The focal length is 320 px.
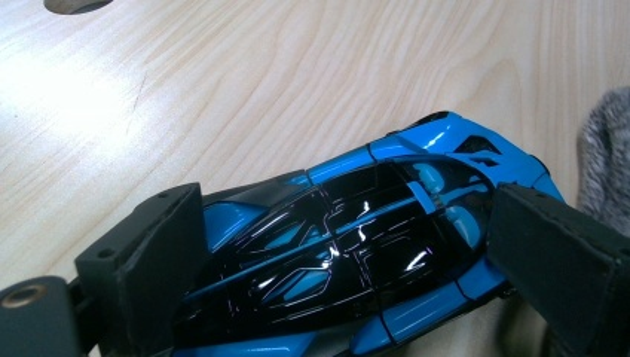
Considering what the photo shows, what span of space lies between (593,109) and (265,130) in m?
0.17

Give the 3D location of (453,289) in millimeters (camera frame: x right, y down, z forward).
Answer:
(41, 33, 95)

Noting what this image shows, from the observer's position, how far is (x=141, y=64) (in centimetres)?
18.2

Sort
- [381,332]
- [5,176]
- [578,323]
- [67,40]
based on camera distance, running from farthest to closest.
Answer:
[67,40] > [5,176] > [381,332] > [578,323]

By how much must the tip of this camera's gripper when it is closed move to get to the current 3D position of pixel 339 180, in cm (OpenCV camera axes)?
(-0.2, -0.7, -0.7)

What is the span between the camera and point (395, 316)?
0.300ft

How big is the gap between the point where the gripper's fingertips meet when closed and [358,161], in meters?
0.01

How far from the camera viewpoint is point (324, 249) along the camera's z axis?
9.3cm

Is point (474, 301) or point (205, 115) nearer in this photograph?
point (474, 301)

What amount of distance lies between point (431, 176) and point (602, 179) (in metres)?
0.09

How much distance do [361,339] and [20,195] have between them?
0.15 metres

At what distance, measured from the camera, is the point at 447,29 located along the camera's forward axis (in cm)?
20.0

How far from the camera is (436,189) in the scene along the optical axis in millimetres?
106

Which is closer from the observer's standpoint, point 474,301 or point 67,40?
point 474,301

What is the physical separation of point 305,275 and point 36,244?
0.11 m

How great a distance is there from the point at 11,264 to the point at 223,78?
4.80 inches

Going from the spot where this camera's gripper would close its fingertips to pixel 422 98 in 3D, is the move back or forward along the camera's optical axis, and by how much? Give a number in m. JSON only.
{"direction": "forward", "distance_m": 0.054}

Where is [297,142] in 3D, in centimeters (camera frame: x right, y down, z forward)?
(-0.8, -1.7, 15.2)

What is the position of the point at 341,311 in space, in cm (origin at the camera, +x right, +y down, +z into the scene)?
(0.7, 3.6, 8.8)

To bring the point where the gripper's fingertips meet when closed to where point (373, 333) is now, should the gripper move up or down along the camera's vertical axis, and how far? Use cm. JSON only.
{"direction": "down", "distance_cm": 3.6}

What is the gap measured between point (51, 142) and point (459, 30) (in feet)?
0.77

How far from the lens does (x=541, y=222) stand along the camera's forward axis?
0.07 m

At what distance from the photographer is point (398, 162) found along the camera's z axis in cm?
11.2

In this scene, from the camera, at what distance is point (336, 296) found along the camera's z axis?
0.290ft

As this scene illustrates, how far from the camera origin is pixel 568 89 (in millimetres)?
171

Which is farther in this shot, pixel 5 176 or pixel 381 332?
pixel 5 176

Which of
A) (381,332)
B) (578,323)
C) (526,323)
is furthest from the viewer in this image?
(526,323)
